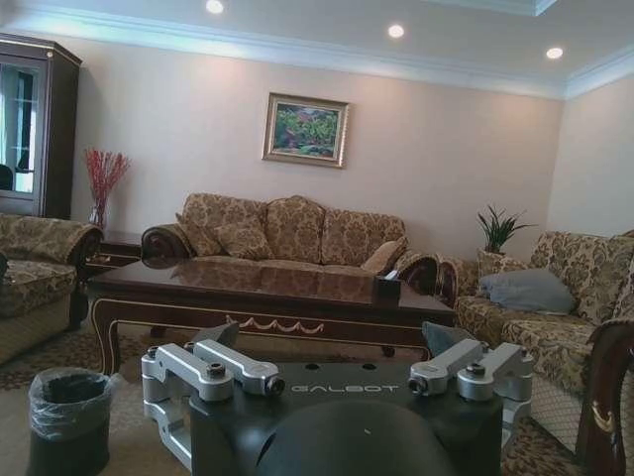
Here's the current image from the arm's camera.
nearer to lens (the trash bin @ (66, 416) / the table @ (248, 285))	the trash bin
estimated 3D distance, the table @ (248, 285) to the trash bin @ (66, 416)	0.93 m
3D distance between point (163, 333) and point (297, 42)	2.86 m
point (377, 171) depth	3.80 m
